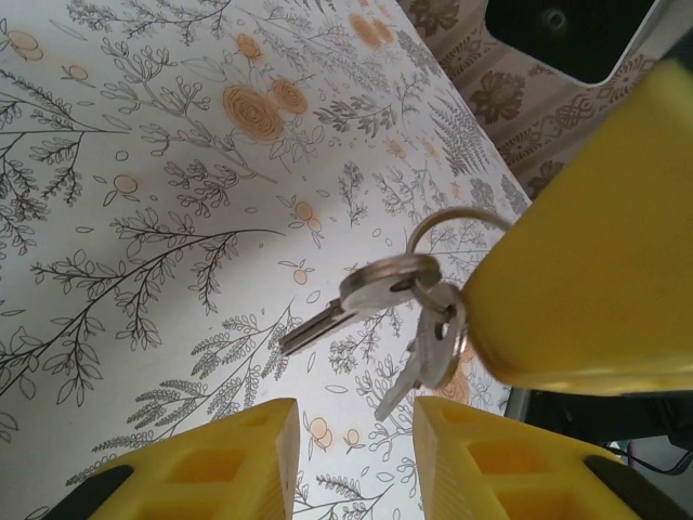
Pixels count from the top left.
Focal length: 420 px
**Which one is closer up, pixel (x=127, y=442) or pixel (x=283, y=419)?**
pixel (x=283, y=419)

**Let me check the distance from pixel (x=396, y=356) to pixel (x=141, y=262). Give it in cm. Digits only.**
14.3

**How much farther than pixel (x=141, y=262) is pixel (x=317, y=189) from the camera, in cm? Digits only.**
9.2

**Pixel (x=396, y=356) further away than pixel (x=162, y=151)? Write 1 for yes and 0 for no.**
1

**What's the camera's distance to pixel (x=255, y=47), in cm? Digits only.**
27.3

